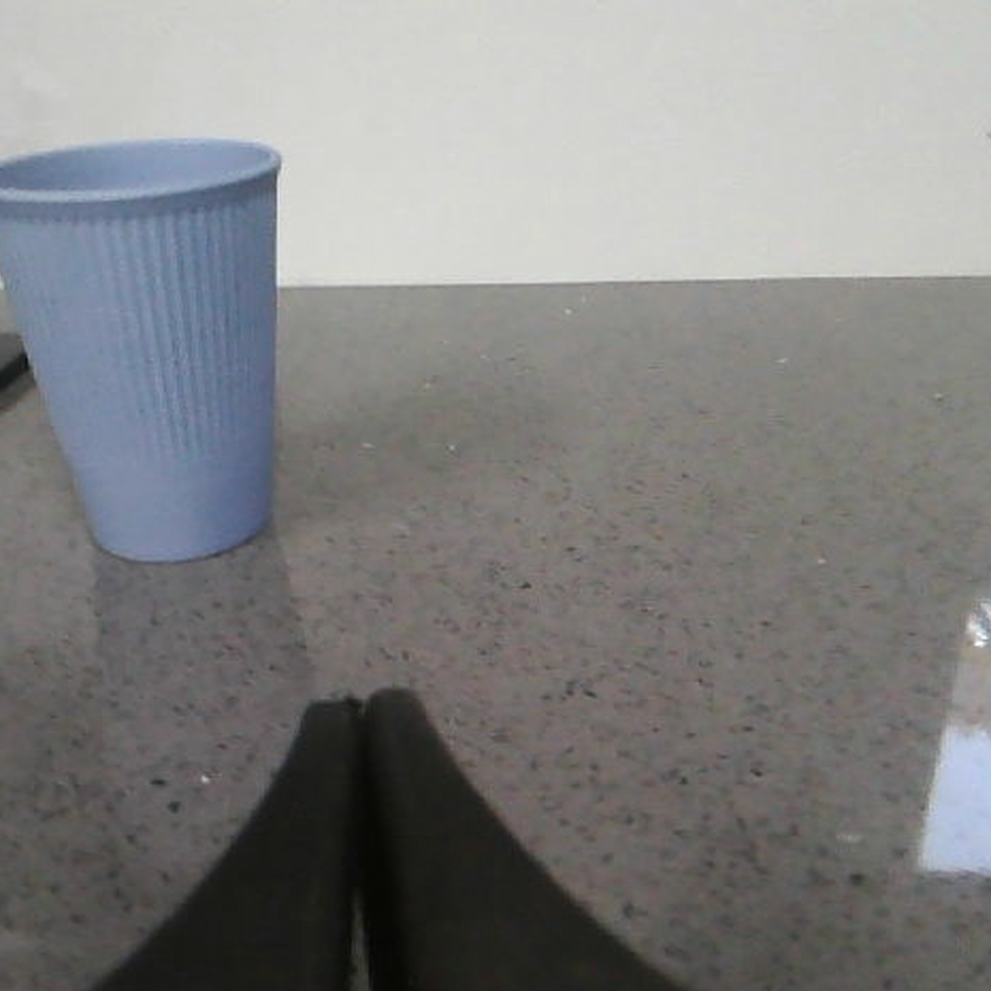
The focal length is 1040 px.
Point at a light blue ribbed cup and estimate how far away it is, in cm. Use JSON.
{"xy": [133, 246], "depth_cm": 25.2}
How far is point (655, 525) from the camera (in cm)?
31.1
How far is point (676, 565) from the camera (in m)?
0.289
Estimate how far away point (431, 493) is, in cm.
33.9
